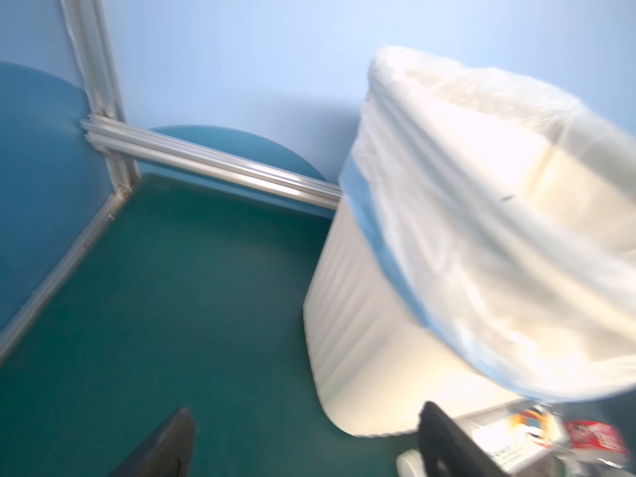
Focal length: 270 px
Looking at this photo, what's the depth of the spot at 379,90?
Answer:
Depth: 17.6cm.
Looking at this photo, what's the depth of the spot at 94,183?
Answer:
Depth: 39.8cm.
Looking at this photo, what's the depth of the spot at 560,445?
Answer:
Depth: 30.4cm.
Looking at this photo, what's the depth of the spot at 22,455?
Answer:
Depth: 20.6cm.
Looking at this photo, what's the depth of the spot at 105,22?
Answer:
Depth: 35.2cm.
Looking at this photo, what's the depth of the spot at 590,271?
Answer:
Depth: 9.1cm.
